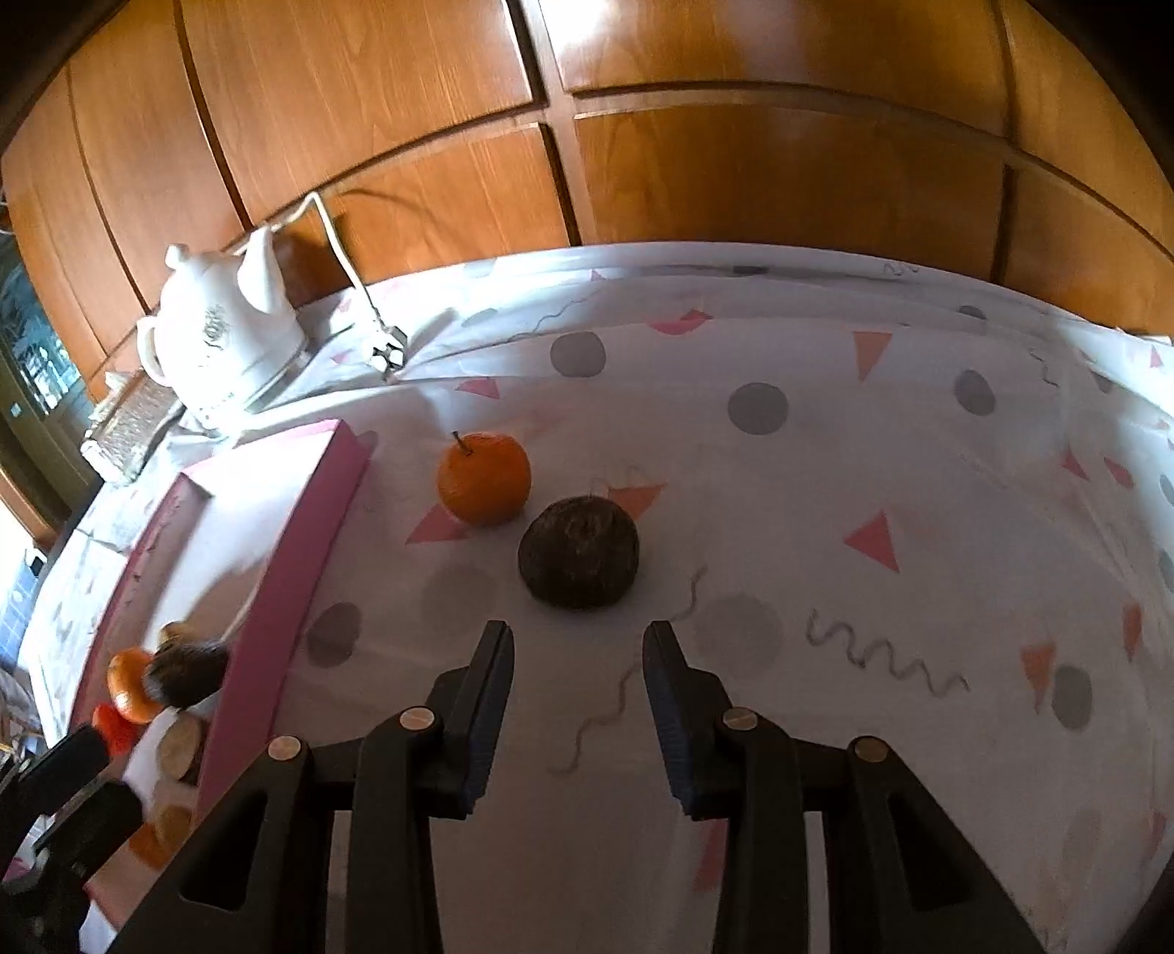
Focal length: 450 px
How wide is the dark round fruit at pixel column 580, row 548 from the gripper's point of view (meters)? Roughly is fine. about 0.04 m
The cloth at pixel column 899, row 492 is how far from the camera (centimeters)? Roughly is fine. about 16 cm
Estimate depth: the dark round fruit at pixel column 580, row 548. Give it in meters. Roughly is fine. about 0.15 m
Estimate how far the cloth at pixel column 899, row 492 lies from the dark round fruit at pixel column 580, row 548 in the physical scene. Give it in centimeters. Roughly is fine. about 14 cm
